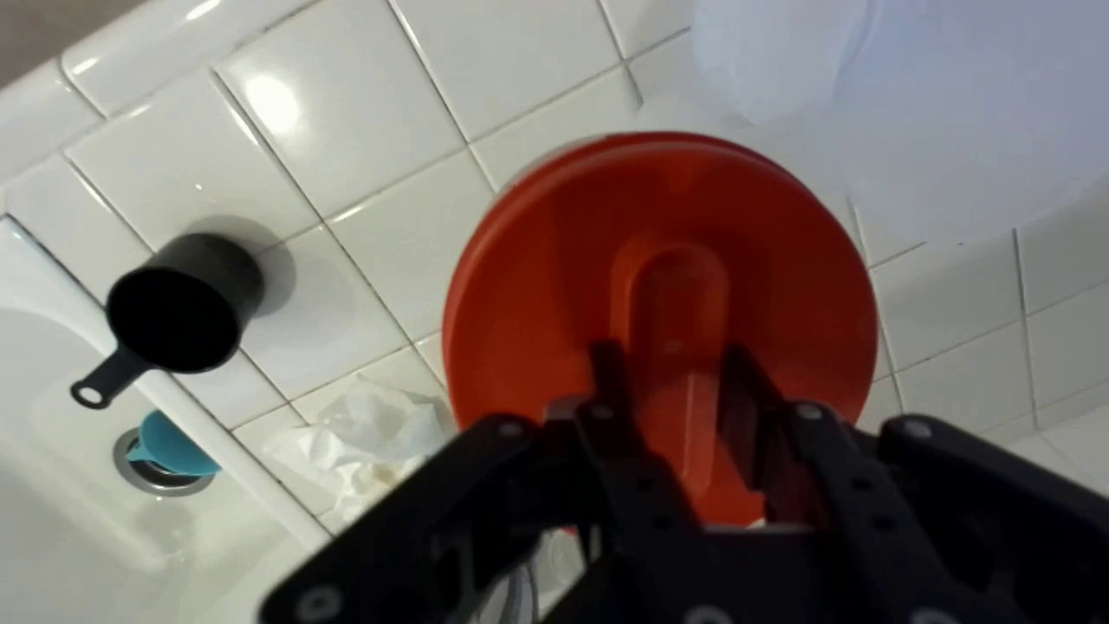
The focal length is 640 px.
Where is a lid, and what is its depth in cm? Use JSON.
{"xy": [554, 286], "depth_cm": 16.4}
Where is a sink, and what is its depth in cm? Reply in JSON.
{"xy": [52, 538], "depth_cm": 74.6}
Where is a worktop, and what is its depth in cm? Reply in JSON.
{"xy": [390, 220], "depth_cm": 43.3}
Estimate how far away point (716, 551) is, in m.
0.089
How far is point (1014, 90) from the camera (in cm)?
43.1
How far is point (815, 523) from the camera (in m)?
0.100
